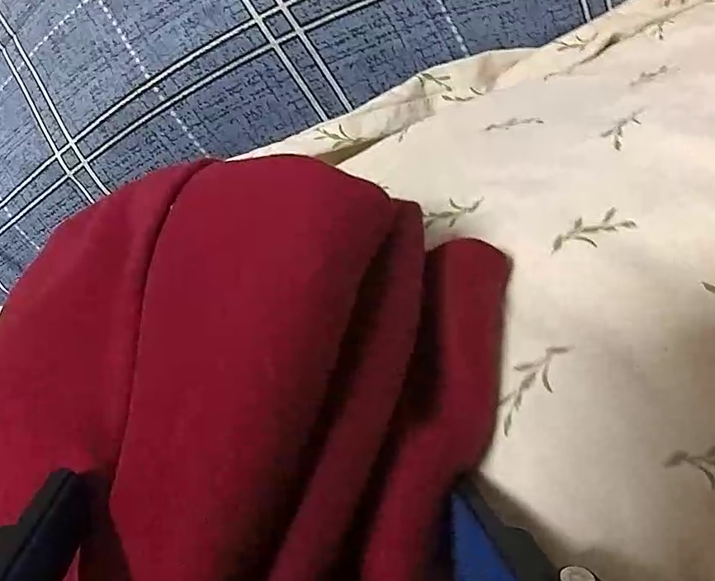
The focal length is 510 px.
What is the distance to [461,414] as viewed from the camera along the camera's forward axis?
0.118m

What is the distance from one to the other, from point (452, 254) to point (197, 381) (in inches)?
3.15

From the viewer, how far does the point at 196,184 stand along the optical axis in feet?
0.463

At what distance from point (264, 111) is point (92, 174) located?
0.402 ft

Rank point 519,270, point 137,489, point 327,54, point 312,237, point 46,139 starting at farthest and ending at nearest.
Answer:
point 46,139 > point 327,54 > point 519,270 > point 312,237 > point 137,489

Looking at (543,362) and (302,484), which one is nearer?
(302,484)

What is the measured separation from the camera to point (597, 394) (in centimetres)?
11.0

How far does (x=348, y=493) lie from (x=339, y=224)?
0.060 metres

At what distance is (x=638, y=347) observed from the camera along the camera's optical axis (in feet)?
0.363

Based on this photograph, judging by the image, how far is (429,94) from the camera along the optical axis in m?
0.237

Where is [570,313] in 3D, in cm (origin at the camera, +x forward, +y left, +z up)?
(12.8, -5.7, -0.5)

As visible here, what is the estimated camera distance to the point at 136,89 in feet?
0.846

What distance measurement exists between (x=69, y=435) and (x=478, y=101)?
0.213m

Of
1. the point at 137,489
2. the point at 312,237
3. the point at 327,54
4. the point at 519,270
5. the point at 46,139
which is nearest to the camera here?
the point at 137,489

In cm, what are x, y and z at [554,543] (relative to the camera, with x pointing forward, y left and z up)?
(9.3, -4.4, -5.1)

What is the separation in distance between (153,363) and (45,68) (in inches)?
10.36

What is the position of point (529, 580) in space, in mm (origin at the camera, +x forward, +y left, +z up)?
(73, -32, -48)

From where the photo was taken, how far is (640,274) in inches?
4.82

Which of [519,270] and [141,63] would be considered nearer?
[519,270]

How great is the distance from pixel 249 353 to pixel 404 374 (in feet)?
0.132

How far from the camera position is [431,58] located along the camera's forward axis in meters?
0.240

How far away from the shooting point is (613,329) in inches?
4.63

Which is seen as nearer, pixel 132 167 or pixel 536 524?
pixel 536 524
